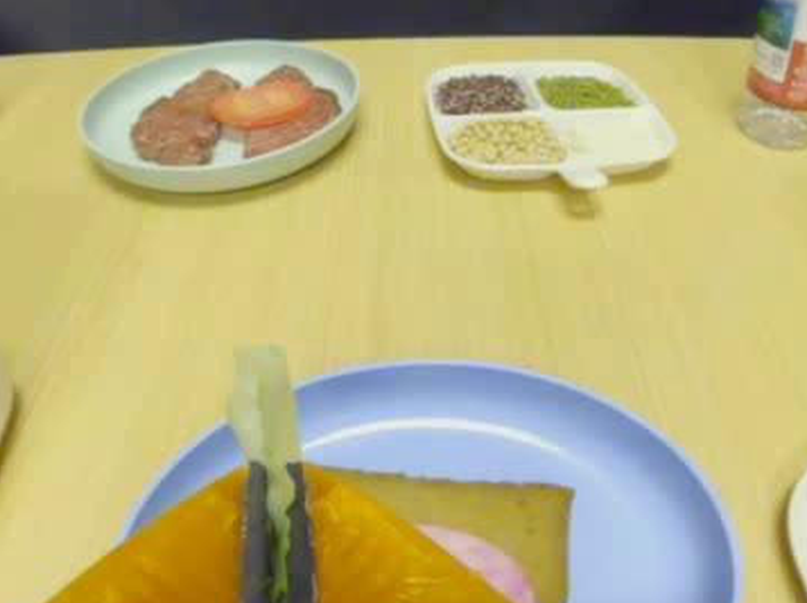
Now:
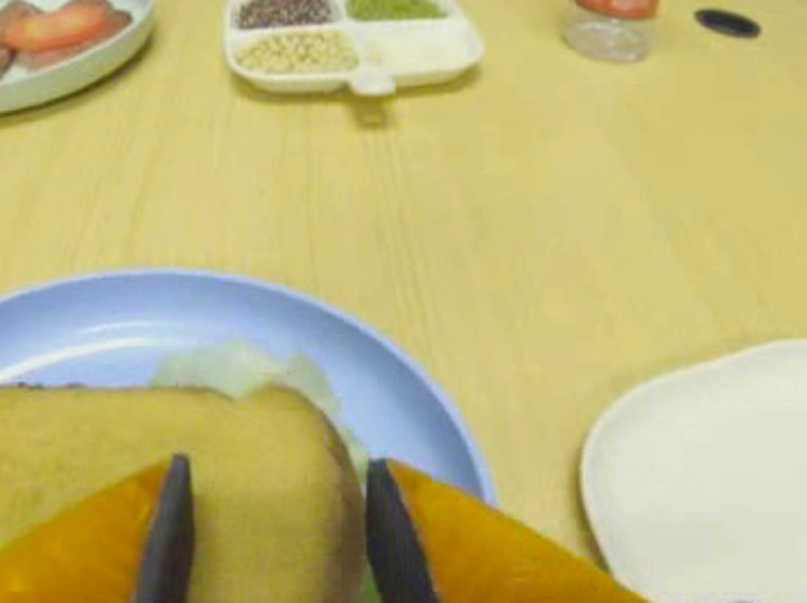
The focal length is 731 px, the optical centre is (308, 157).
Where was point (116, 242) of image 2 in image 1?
[368, 327]
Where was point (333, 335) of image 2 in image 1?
[577, 410]
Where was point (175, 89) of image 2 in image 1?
[389, 173]
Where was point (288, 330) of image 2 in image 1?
[537, 407]
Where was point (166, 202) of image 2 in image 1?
[407, 286]
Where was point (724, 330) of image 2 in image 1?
out of view
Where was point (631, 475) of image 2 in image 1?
out of view
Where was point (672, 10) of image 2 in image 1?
out of view
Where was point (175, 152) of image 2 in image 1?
[405, 235]
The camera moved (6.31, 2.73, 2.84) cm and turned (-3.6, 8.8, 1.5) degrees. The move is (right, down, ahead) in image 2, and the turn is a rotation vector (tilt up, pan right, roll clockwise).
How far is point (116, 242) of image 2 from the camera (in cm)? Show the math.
In image 1: (368, 327)
Lens distortion: too large to triangulate
Depth by eye ≈ 31.4 cm
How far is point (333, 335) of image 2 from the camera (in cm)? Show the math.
In image 1: (577, 410)
Lens distortion: too large to triangulate
Depth by eye ≈ 23.5 cm
